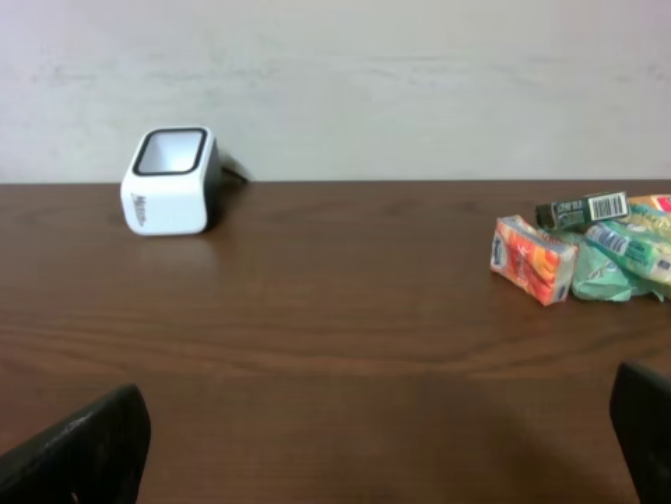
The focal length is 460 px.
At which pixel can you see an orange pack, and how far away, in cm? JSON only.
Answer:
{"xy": [531, 262], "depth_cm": 35.9}

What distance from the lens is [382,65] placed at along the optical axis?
539 millimetres

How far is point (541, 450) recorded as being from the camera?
0.261m

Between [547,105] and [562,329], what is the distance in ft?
1.055

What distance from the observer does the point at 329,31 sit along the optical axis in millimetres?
527

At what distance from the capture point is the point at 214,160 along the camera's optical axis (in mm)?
546

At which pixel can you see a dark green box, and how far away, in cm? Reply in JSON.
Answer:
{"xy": [582, 210], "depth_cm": 37.7}

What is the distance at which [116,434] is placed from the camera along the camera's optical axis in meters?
0.082

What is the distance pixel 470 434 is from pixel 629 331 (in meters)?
0.169

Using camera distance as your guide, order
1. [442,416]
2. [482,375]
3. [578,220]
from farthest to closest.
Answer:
[578,220] → [482,375] → [442,416]

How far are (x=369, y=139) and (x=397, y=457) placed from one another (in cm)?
41.9

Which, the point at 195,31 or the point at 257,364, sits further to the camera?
the point at 195,31

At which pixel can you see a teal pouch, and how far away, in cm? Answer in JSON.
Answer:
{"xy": [601, 277], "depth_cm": 35.5}

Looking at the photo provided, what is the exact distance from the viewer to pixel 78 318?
0.398 m

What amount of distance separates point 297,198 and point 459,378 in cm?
34.0

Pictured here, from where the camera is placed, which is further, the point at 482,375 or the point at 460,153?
the point at 460,153

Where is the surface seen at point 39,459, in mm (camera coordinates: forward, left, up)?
(69, 43, -30)

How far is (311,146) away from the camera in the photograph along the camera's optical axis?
60.3 cm

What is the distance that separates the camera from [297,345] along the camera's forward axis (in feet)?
1.155

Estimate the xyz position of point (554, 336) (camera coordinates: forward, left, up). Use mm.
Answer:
(340, -170, -66)
